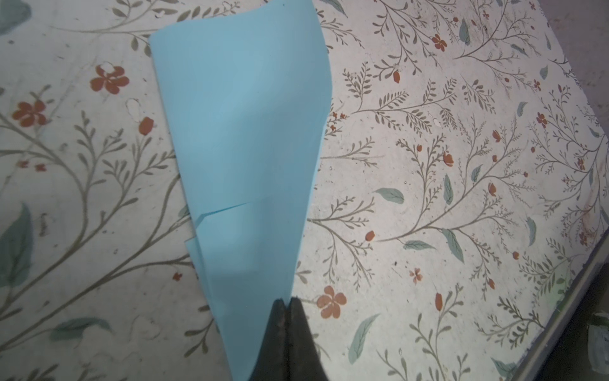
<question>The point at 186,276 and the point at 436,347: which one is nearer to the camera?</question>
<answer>The point at 186,276.</answer>
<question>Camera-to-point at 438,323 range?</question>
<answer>159mm.</answer>
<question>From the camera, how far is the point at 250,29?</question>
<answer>139mm.</answer>
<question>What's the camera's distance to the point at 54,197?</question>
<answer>86mm.</answer>
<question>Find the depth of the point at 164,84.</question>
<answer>113mm.</answer>
